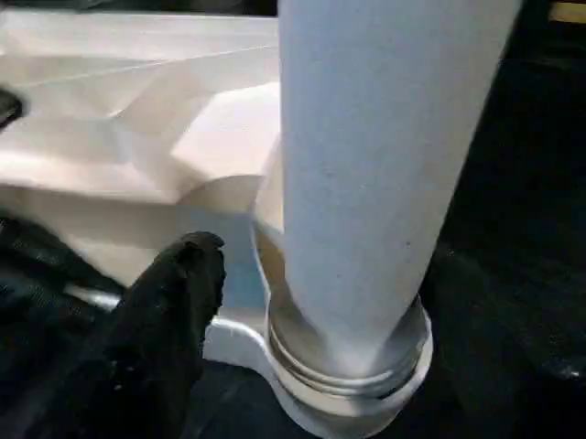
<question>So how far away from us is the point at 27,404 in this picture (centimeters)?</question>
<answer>15.6 centimeters</answer>
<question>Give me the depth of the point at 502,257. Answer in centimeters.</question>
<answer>21.4 centimeters</answer>
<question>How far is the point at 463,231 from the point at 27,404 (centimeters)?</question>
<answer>24.7 centimeters</answer>
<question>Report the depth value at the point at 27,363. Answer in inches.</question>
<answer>6.7 inches</answer>
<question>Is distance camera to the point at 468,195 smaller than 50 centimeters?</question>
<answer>yes</answer>
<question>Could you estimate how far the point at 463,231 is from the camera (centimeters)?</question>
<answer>23.0 centimeters</answer>
